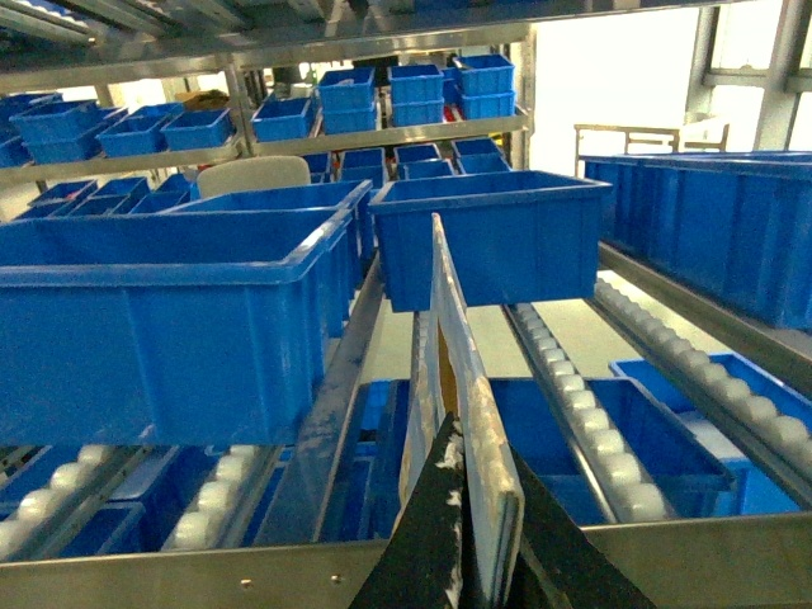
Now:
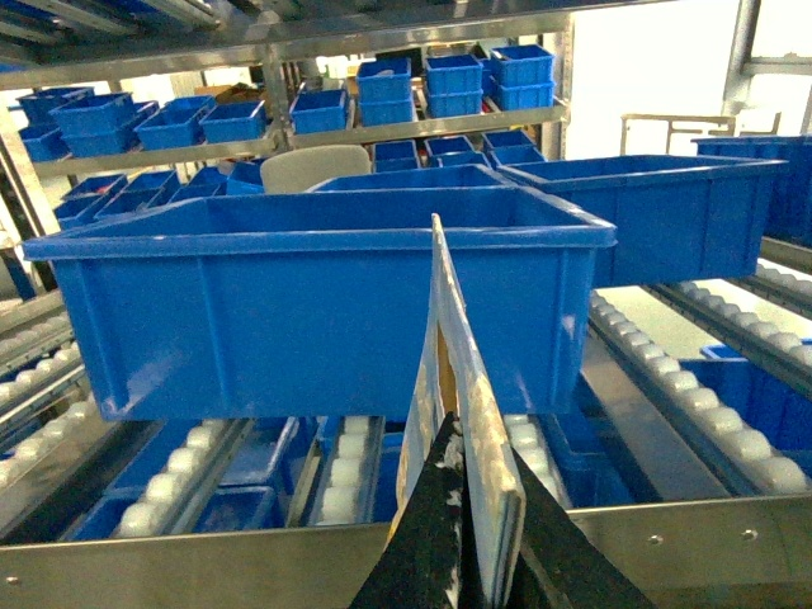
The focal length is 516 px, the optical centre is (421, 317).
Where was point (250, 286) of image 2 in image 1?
out of view
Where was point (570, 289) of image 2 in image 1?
[254, 328]
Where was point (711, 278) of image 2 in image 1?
[553, 303]
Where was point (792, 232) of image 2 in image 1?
[646, 257]
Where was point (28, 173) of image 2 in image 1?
out of view
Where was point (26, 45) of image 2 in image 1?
out of view
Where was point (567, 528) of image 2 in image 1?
on the gripper
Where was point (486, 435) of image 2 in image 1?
on the gripper
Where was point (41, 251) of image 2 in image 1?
out of view
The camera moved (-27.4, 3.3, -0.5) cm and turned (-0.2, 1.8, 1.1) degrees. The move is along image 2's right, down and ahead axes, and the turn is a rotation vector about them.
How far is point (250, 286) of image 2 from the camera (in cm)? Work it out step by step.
Same point in image 1: out of view, so can't triangulate
Depth by eye ≈ 42.7 cm
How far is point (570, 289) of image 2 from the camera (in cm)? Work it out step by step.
Same point in image 1: (254, 328)
Lens distortion: small
Corrected for the turn = (254, 328) rotated by (0.2, -1.8, -1.1) degrees = (236, 330)
Disparity in x = 236 − 570 = -334 px
Pixels from centre = 236 − 421 = -185 px
Depth = (focal length × move right − pixels from centre × move ahead) ÷ disparity = (516 × (-27.4) − (-185) × (-0.5)) ÷ (-334) = (-14138.4 − 92.5) ÷ (-334) = -14230.9 ÷ (-334) = 42.6 cm
